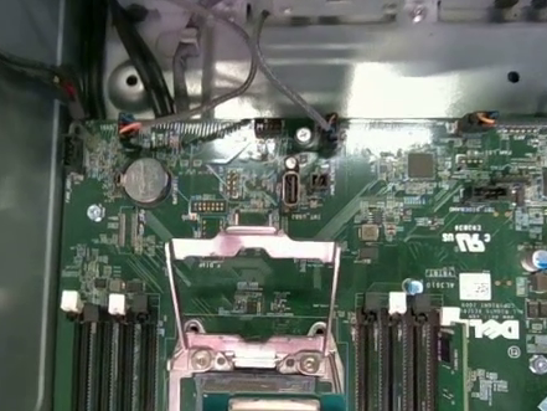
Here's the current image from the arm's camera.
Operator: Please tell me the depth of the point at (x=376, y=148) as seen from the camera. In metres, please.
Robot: ~0.226 m
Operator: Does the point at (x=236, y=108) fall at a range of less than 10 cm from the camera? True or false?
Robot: False
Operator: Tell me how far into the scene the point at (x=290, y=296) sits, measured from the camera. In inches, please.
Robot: ~8.5 in
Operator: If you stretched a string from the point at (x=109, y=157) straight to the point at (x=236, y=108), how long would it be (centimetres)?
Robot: ~6.4 cm
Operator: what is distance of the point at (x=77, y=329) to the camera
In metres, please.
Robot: ~0.208 m
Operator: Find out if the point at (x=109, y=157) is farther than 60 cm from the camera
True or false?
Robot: False
